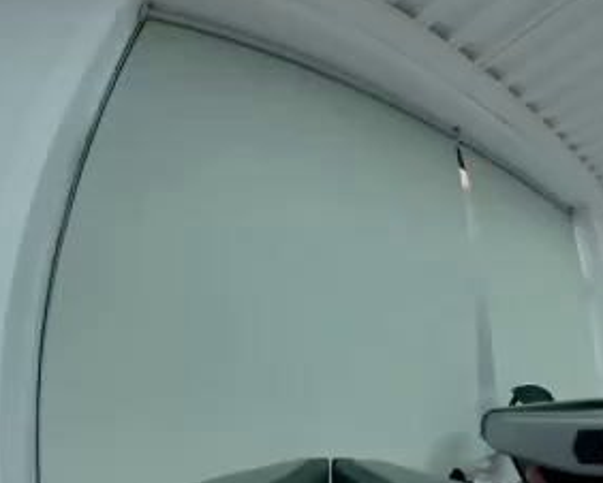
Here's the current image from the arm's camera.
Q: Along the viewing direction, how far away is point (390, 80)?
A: 169.5 cm
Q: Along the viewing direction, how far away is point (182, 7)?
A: 129.4 cm
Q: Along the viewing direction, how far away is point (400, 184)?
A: 152.8 cm
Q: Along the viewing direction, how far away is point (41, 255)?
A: 70.5 cm
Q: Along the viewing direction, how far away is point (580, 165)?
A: 243.3 cm
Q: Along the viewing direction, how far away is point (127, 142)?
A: 99.3 cm
